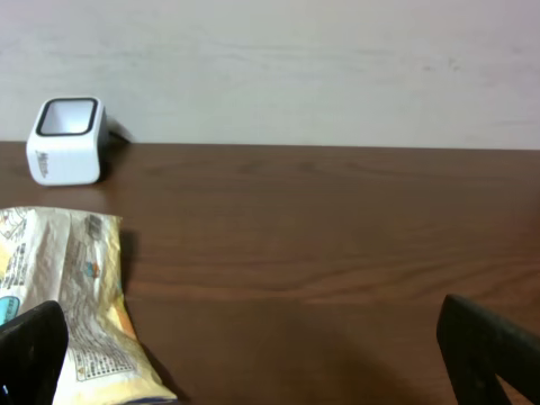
Q: After going 7.9 centimetres forward, am I still short of the packet @ (x=55, y=246)? Reply YES or NO.
A: YES
Q: Left or right: where is the packet @ (x=55, y=246) relative to the jaws?
A: left
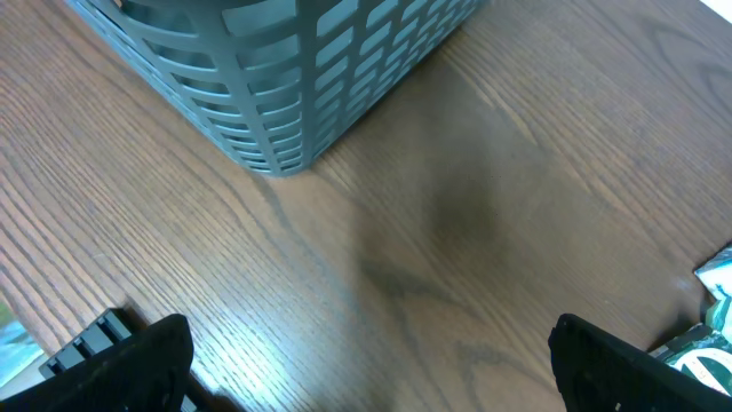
Q: After going 3.9 centimetres forward, am I still short of the basket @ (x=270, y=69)? Reply YES or NO.
A: YES
Q: Left or right: where is the basket relative to the jaws?
A: left
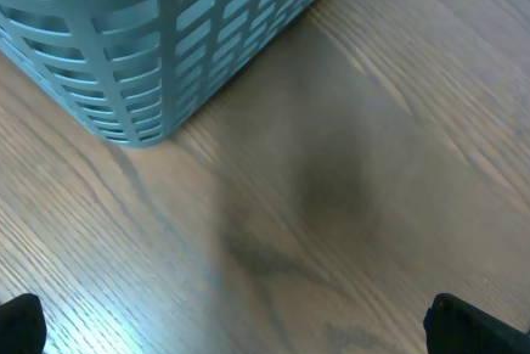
Q: After going 30 centimetres forward, am I still short of the basket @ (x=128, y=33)? Reply YES or NO.
A: NO
Q: Left or right: where is the basket relative to the jaws?
A: left
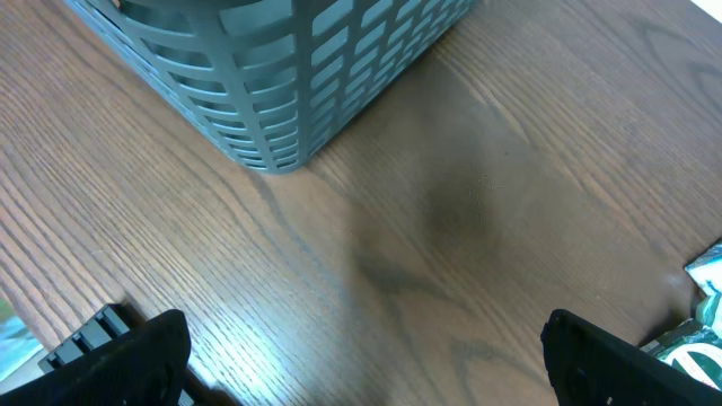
Q: After going 4 centimetres forward, am I still short of the basket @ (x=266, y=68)? Reply YES or NO.
A: YES
Q: Left or right: where is the basket relative to the jaws?
A: left
